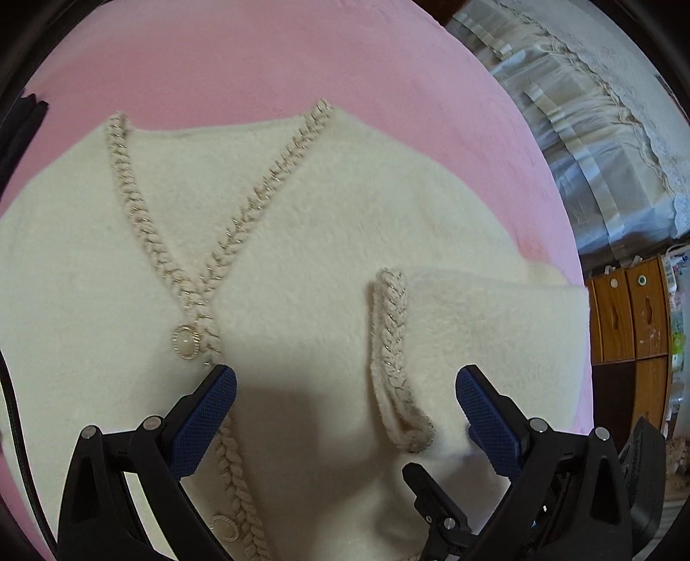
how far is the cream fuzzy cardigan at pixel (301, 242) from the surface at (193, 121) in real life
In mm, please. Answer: 156 mm
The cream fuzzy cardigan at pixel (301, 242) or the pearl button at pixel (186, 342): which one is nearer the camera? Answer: The pearl button
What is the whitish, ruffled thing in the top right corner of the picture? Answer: It looks like sheer, lacy fabric, such as a curtain.
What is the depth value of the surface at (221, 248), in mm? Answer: 157 mm
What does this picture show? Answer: A cream fuzzy cardigan with braided trim lies on a pink surface, with black gripper fingers with blue pads in front of it and wooden drawers and sheer curtains in the background.
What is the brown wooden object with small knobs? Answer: It is a piece of furniture with drawers.
